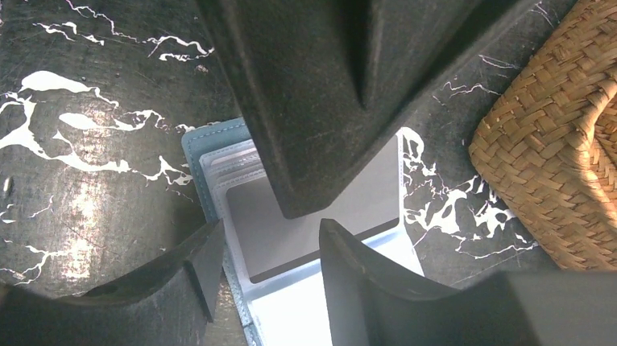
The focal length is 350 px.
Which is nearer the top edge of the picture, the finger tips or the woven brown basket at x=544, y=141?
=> the woven brown basket at x=544, y=141
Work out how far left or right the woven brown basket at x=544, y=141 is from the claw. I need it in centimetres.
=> right by 13.7 cm
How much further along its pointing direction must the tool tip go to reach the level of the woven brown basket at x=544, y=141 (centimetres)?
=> 3.7 cm
